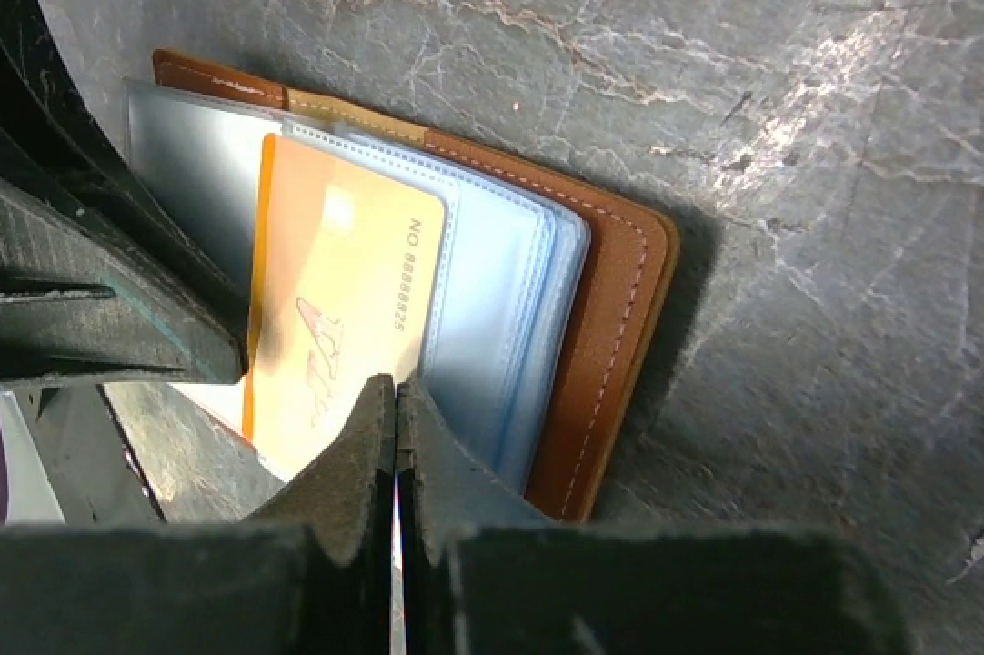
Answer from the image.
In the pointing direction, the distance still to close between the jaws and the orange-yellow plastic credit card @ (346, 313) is 0.02 m.
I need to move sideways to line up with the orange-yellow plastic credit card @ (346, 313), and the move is 0.01 m to the left.
